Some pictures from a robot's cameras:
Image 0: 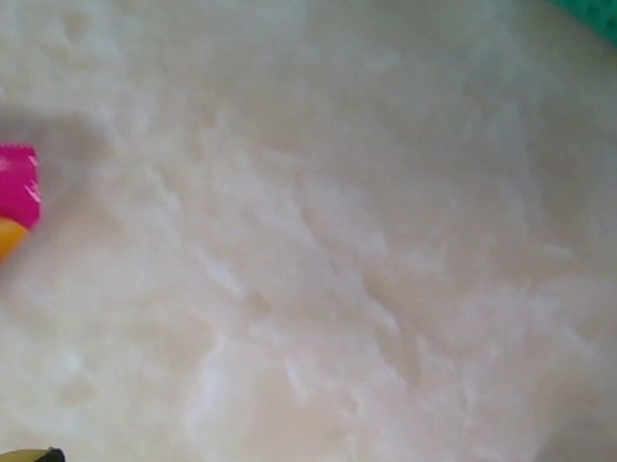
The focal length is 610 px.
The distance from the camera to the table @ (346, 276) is 0.261 m.
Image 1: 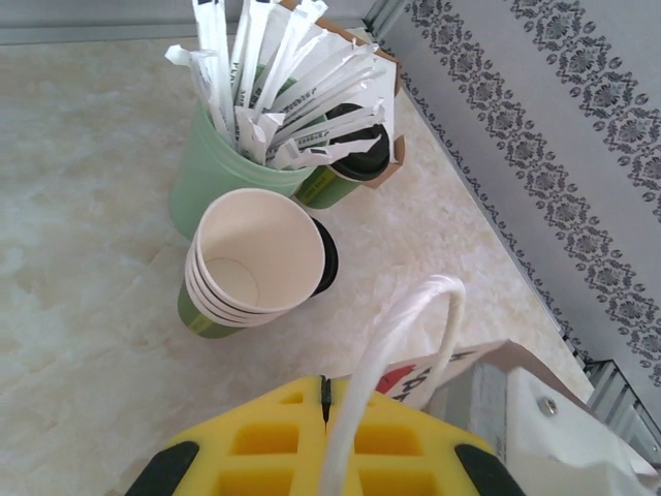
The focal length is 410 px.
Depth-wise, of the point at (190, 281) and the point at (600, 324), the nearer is the point at (190, 281).
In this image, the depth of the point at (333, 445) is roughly 0.063 m.
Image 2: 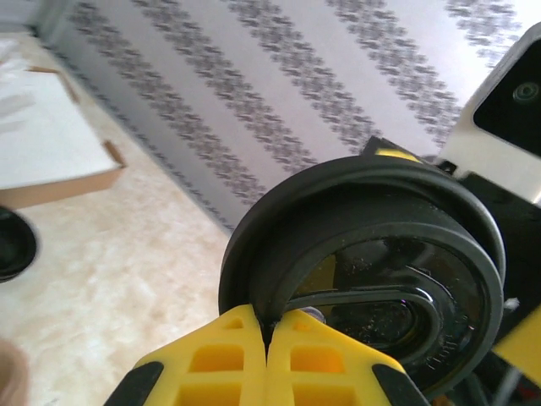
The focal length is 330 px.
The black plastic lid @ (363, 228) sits 0.078 m from the camera.
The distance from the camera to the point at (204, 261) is 0.634 m.
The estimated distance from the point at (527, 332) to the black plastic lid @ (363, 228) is 0.114 m.
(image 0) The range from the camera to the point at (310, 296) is 0.258 m.
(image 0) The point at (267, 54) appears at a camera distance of 0.279 m.
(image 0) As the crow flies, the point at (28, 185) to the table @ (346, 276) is 0.126 m.
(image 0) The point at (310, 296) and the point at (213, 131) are 0.083 m apart.
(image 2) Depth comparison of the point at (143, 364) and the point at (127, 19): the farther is the point at (127, 19).
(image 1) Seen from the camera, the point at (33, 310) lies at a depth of 0.326 m.
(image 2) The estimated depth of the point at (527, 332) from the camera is 0.136 m.
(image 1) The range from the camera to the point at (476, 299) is 0.577 m.
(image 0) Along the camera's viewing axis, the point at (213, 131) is 0.271 m out.
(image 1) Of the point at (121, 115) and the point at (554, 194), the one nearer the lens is the point at (121, 115).
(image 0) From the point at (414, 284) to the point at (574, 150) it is 0.101 m.
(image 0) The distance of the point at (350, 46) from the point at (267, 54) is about 0.038 m.
